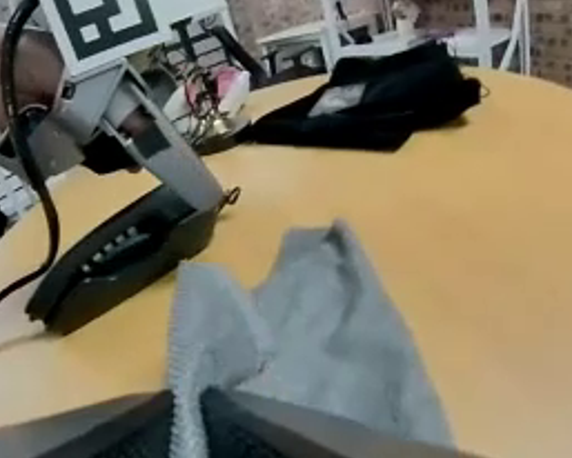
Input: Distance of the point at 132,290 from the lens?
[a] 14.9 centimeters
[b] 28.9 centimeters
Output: [b] 28.9 centimeters
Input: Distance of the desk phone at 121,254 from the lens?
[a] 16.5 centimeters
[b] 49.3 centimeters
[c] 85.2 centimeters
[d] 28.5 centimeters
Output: [d] 28.5 centimeters
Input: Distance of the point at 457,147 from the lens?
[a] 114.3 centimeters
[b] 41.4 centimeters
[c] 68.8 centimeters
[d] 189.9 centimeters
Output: [b] 41.4 centimeters
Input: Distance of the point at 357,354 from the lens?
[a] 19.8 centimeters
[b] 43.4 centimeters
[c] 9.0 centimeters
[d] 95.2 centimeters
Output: [a] 19.8 centimeters
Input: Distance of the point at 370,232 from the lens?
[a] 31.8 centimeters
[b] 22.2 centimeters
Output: [a] 31.8 centimeters
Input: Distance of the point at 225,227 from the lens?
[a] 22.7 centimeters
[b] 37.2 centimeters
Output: [b] 37.2 centimeters
